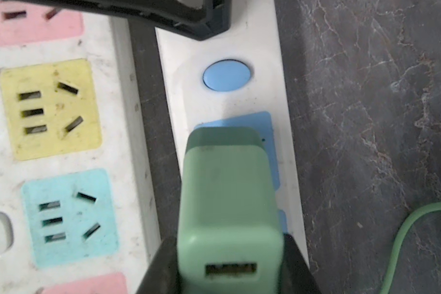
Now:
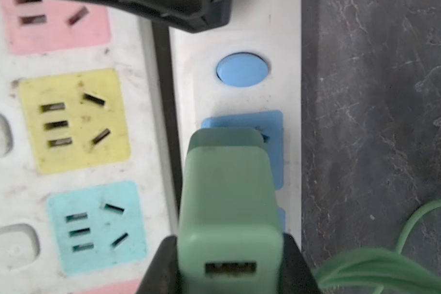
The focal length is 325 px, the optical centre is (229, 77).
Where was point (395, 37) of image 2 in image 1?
[365, 38]
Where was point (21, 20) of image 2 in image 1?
[4, 15]
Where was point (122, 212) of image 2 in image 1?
[94, 201]
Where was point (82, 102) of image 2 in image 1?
[57, 90]
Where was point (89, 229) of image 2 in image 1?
[62, 218]
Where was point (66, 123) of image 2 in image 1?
[41, 111]
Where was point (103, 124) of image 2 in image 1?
[76, 112]
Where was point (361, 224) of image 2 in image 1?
[348, 232]
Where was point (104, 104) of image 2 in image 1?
[77, 92]
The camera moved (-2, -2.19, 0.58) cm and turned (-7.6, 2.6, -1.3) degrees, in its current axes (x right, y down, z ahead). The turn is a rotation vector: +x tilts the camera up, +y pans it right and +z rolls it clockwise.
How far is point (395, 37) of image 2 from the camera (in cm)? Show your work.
In image 1: (365, 38)
Lens distortion: small
Without the rotation = (365, 38) rotated by (7.6, -2.6, 1.3) degrees = (352, -3)
Shift in x = 352 - 395 = -43 px
Pixels from centre = 352 - 229 = 123 px
Depth = (focal length * move right - pixels from centre * move ahead) / shift = (325 * (-2) - 123 * 0.58) / (-43) = (-650 - 71.34) / (-43) = -721.34 / (-43) = 16.8 cm
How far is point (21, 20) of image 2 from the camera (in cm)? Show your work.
In image 1: (4, 15)
Lens distortion: small
Without the rotation = (4, 15) rotated by (7.6, -2.6, 1.3) degrees = (-25, -40)
Shift in y = -40 - 20 = -60 px
Pixels from centre = -40 - 77 = -117 px
Depth = (focal length * move down - pixels from centre * move ahead) / shift = (325 * (-2.19) - (-117) * 0.58) / (-60) = (-711.75 - (-67.86)) / (-60) = -643.89 / (-60) = 10.7 cm
